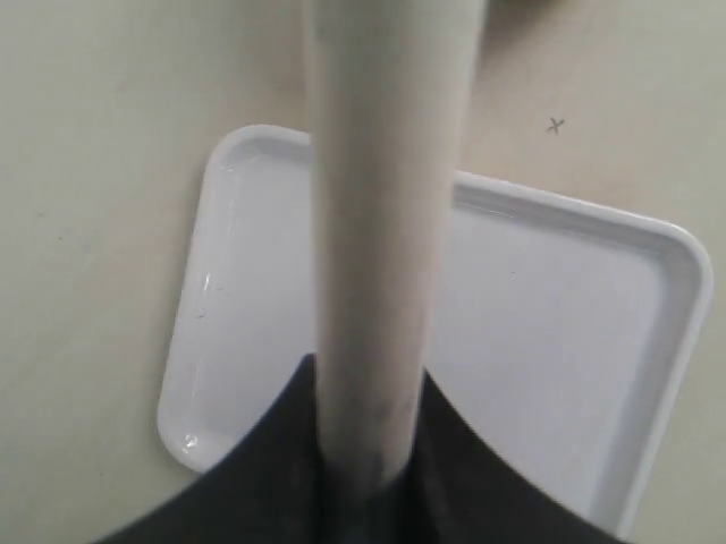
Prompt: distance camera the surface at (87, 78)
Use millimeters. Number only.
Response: 288

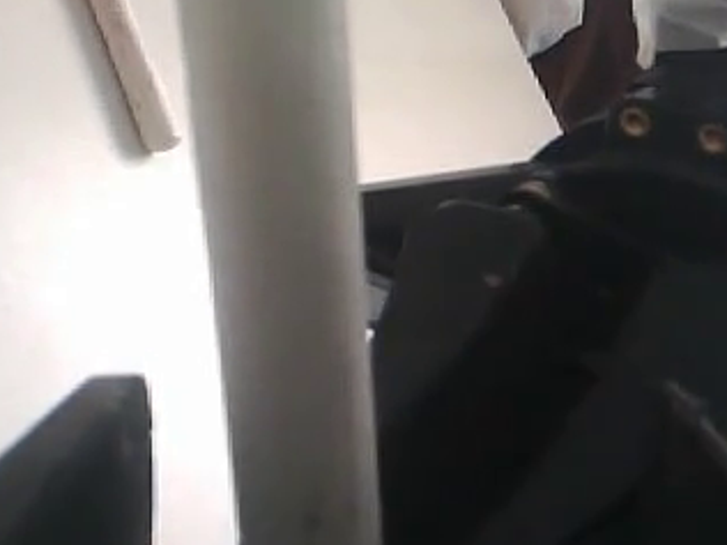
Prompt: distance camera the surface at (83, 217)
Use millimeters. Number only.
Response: 396

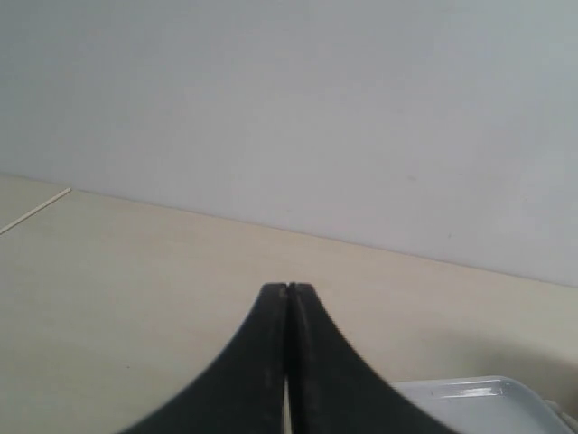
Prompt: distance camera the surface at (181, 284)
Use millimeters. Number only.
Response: 513

